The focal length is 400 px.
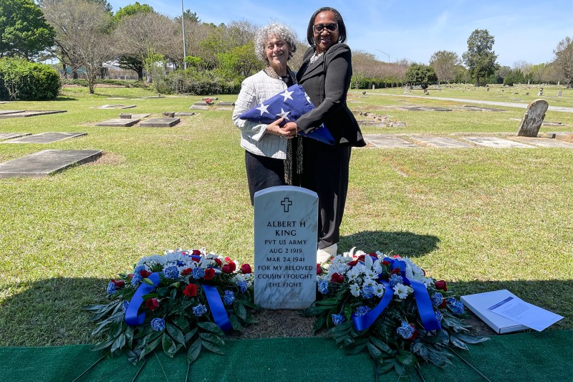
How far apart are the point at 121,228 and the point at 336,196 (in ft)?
7.76

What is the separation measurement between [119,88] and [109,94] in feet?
29.7

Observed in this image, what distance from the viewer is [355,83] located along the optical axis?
47344mm

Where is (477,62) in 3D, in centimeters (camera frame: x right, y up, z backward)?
(3133, 2104, -6538)

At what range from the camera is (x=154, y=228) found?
410 cm

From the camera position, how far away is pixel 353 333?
94.5 inches

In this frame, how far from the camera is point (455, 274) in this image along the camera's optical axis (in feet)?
10.8

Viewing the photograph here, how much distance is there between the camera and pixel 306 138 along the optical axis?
113 inches

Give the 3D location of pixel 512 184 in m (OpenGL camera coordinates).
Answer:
(3.39, 0.10, -5.97)

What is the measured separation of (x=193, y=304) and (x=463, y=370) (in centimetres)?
161

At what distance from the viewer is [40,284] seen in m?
3.02

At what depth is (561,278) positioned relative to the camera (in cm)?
324

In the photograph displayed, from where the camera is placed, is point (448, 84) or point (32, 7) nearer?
point (32, 7)

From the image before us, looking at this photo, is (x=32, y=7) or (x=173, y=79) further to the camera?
(x=32, y=7)

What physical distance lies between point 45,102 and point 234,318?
21.8 m

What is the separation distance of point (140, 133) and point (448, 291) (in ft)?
29.8

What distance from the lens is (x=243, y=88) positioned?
2814mm

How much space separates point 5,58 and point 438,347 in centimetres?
2640

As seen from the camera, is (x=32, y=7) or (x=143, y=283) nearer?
(x=143, y=283)

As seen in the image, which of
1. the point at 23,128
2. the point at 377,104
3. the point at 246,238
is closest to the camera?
the point at 246,238

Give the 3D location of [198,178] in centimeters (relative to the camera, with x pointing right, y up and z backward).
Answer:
(-134, 19, -607)

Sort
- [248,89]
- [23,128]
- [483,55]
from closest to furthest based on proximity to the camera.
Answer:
1. [248,89]
2. [23,128]
3. [483,55]

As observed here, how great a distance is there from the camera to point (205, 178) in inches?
239
